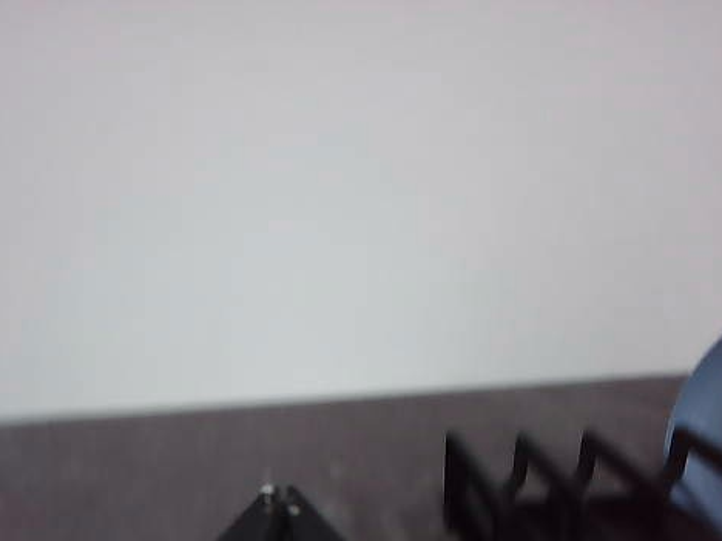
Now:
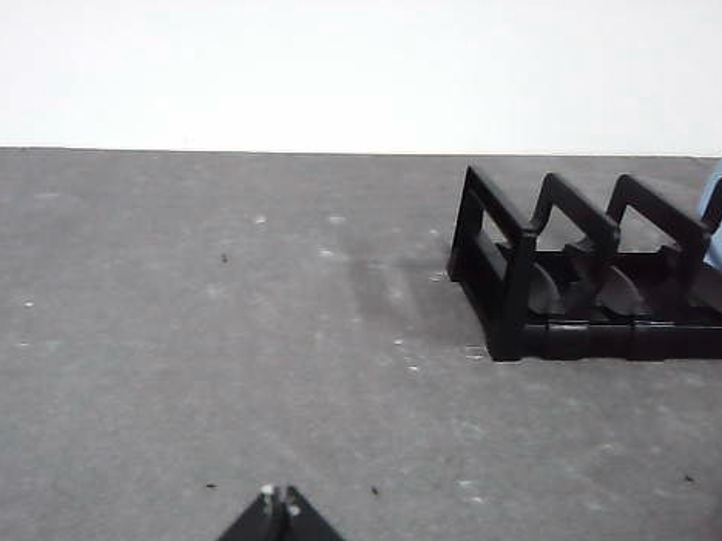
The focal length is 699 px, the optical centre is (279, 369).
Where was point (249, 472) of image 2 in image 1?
out of view
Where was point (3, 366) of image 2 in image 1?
out of view
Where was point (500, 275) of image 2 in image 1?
[487, 537]
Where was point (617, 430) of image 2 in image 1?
out of view
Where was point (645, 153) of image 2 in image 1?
[615, 376]
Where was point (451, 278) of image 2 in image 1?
[447, 529]
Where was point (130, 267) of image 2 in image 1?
[149, 540]
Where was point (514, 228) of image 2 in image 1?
[492, 497]
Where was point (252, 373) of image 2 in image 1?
out of view
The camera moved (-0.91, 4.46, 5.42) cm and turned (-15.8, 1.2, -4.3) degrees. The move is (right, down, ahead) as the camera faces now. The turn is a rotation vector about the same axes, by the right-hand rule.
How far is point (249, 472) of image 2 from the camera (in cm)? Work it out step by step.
Match in image 1: out of view, so can't triangulate
Depth: about 32.0 cm
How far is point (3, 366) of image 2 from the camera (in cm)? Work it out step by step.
Match in image 1: out of view, so can't triangulate
Depth: about 38.9 cm
